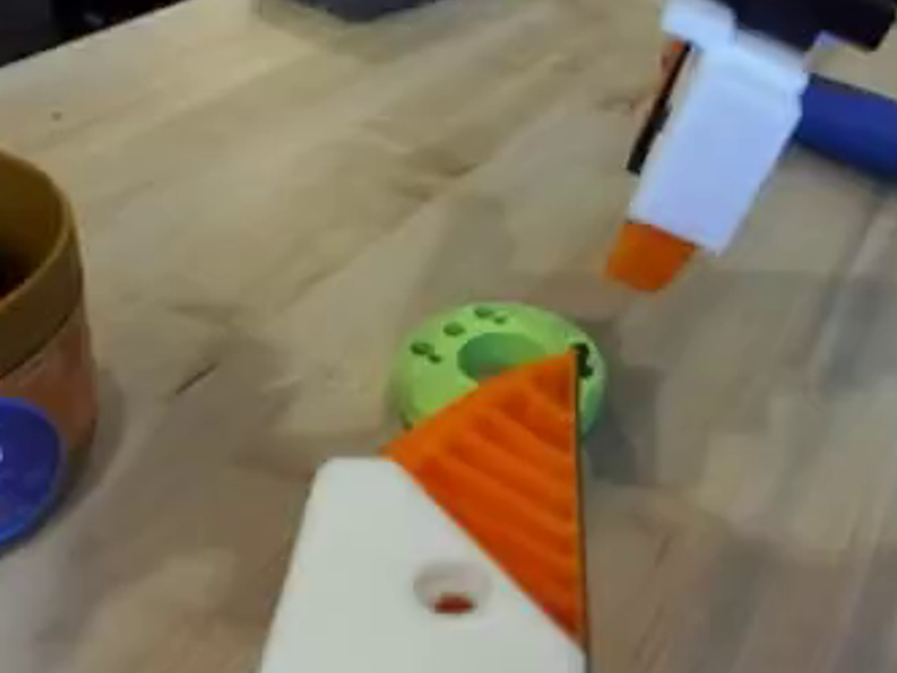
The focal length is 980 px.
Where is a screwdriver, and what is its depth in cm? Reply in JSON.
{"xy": [865, 131], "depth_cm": 61.5}
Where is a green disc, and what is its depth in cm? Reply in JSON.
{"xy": [482, 339], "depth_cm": 43.2}
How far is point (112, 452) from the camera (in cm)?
38.2
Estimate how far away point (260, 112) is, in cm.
62.1
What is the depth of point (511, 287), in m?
0.497
